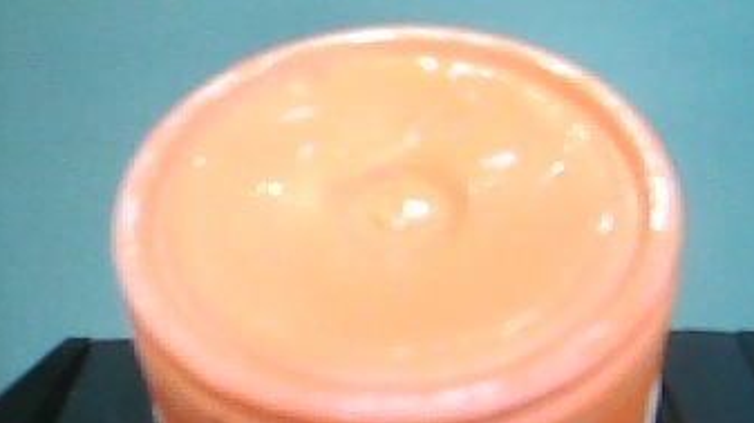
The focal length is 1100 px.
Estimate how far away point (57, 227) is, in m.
1.436
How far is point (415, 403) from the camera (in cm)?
8.4
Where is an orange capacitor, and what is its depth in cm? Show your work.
Location: (399, 240)
Edges: (139, 352), (661, 352)
Apparent size = 661 - 139 = 522 px
Actual size ≈ 4.4 cm
Distance from the camera = focal length * actual size / apparent size = 1100 * 4.4 / 522 = 9.3 cm
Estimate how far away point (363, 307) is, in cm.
9.1
